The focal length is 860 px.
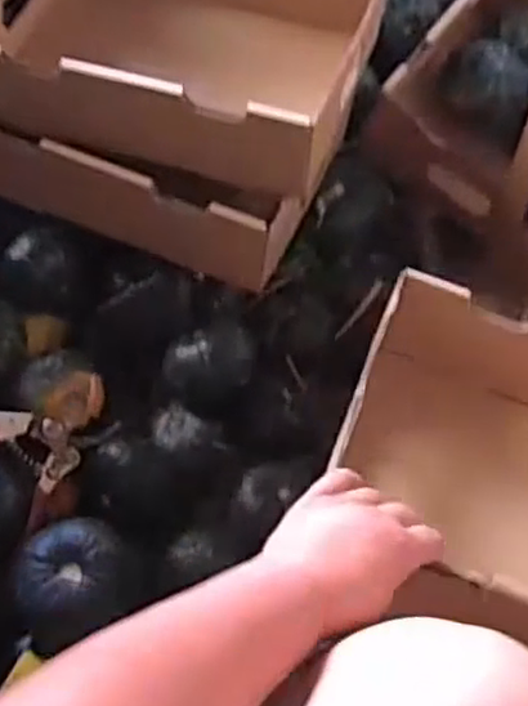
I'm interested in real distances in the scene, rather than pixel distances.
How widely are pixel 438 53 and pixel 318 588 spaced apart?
78.5 cm

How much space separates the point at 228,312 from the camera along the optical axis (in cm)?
92.6

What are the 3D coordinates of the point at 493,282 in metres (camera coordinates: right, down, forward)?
(0.248, -0.075, 0.957)

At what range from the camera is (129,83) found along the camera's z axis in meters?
0.736

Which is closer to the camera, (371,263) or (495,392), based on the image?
(495,392)

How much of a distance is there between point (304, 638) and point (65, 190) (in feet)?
1.778

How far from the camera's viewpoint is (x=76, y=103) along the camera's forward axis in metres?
0.767

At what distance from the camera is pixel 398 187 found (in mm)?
967

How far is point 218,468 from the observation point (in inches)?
31.75

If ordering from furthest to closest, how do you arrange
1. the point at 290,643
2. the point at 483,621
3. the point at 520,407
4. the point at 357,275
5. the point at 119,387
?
the point at 357,275 > the point at 119,387 > the point at 520,407 > the point at 483,621 > the point at 290,643

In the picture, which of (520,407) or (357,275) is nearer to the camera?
(520,407)

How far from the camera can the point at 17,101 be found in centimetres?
77.1

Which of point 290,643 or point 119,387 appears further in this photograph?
point 119,387

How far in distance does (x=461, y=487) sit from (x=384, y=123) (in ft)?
1.349

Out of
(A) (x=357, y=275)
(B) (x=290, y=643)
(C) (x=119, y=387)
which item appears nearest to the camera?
(B) (x=290, y=643)

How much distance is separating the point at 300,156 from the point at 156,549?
1.205ft

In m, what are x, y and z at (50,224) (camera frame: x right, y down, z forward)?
(-0.211, -0.126, 0.852)

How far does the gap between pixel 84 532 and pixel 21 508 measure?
3.08 inches

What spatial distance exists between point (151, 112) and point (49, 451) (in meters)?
0.313

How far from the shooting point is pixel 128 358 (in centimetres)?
86.5

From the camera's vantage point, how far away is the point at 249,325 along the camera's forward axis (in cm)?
92.0

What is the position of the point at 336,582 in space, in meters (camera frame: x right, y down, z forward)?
(0.039, 0.124, 0.461)

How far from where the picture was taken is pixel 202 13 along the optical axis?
86.8 centimetres
